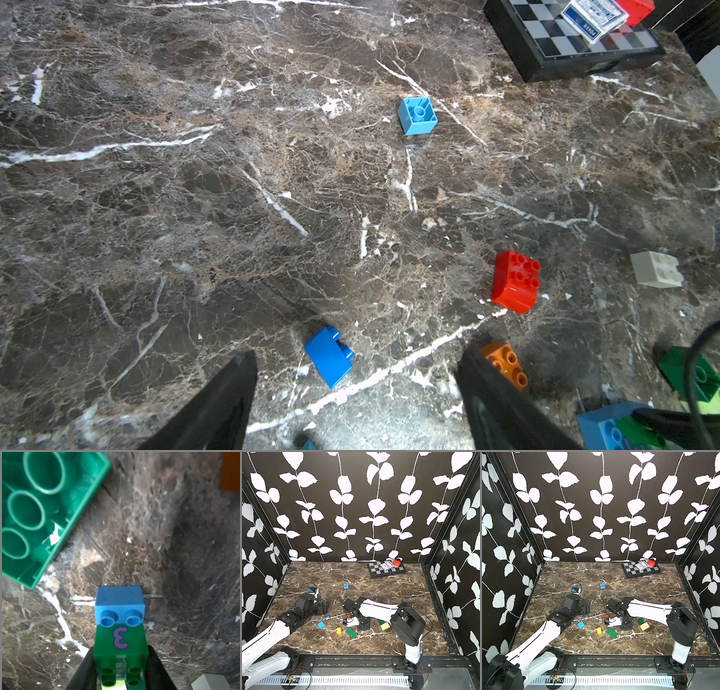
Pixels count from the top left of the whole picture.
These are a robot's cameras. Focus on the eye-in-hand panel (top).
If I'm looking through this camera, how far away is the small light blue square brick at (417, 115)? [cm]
around 27.2 cm

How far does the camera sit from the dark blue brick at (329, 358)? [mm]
around 173 mm

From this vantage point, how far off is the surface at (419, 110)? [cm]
around 27.9 cm

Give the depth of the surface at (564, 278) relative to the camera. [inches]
around 10.6 in

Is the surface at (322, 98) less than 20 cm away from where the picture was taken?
no

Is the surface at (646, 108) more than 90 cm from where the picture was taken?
no

